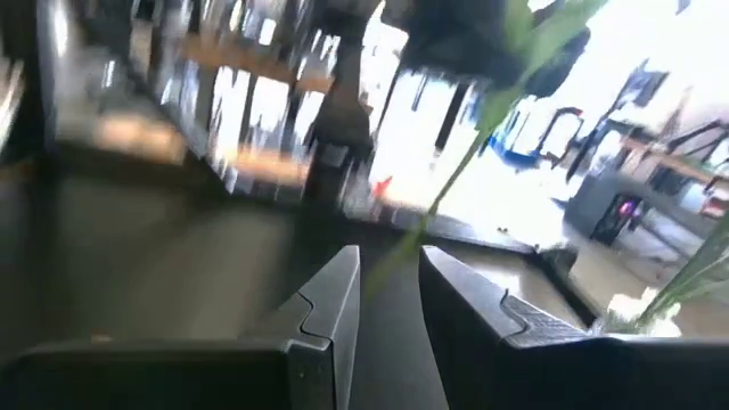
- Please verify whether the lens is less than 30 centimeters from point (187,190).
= no
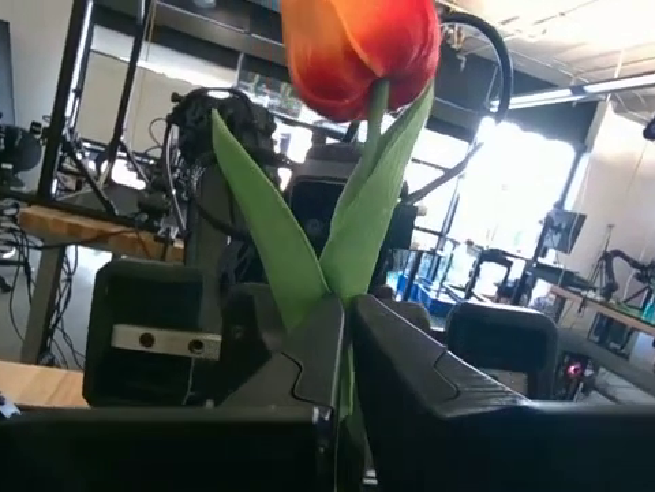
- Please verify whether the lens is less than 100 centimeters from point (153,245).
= no
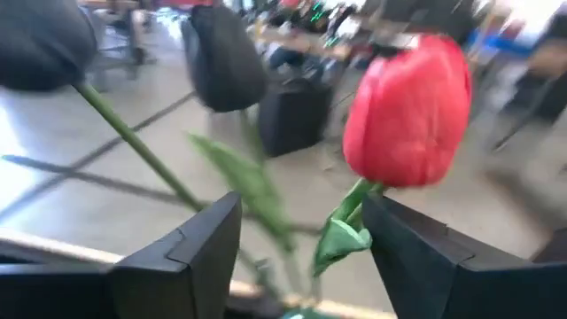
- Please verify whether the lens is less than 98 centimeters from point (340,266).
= no
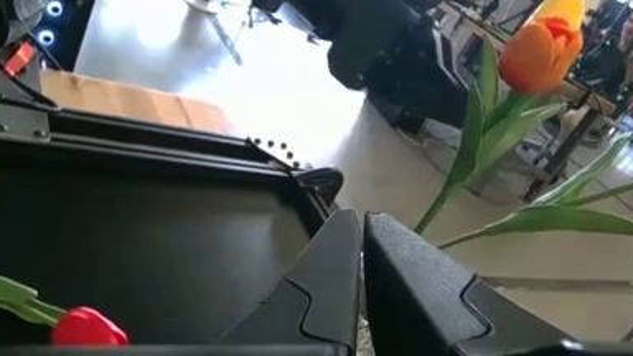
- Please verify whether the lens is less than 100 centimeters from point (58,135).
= yes
